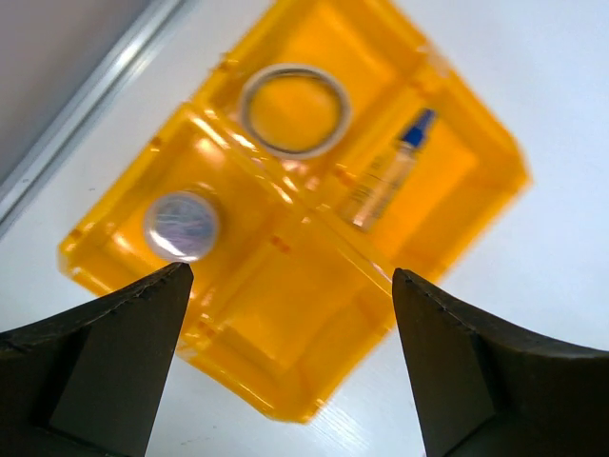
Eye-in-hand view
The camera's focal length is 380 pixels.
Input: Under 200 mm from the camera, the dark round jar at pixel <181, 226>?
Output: No.
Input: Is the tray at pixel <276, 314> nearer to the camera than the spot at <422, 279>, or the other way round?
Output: The spot at <422, 279>.
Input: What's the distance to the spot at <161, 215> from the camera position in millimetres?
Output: 297 mm.
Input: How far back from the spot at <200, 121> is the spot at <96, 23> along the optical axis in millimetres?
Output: 39 mm.
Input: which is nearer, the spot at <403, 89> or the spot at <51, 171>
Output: The spot at <403, 89>.
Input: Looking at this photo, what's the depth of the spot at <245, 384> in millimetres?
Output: 339 mm.
